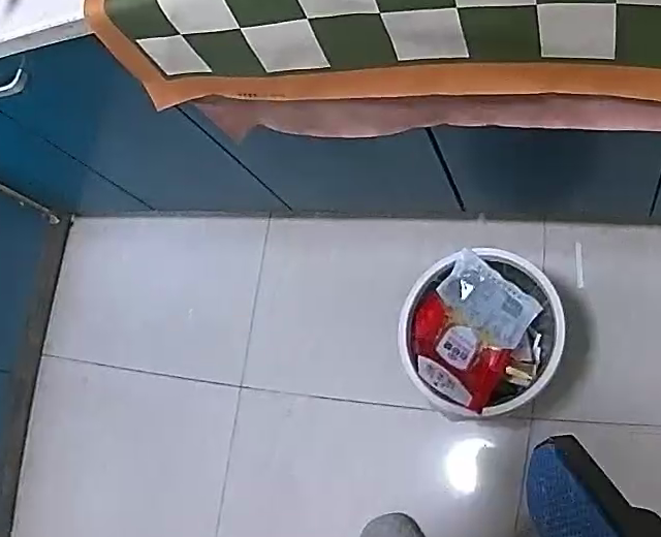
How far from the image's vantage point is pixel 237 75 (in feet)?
2.33

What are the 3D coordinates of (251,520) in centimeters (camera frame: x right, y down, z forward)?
(-15.3, 51.9, 122.1)

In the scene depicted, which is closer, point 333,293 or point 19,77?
point 19,77

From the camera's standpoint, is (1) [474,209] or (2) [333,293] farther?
(2) [333,293]

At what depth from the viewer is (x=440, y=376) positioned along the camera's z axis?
912 millimetres

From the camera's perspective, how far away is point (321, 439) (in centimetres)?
122.5

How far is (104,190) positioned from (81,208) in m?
0.23

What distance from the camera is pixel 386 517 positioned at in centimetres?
112.5

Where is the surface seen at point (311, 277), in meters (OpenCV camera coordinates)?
(-0.040, 0.018, 1.331)

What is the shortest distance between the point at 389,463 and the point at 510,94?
2.528 feet

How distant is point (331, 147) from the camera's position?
0.94 meters

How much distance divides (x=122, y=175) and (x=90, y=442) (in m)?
0.66

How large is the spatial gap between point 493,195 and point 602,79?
0.47 meters

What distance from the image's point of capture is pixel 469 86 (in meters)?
0.64

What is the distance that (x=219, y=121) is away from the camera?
0.83m

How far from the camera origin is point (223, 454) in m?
1.28

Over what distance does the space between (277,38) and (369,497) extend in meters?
0.87

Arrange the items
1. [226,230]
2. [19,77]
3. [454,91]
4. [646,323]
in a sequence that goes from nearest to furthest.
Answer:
[454,91]
[19,77]
[646,323]
[226,230]

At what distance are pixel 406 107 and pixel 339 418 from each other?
69.7cm

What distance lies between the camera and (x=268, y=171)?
1081 millimetres

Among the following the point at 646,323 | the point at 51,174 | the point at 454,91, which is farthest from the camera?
the point at 51,174

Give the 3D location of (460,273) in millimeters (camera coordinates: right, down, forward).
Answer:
(197, 7, 950)

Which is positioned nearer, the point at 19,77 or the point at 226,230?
the point at 19,77
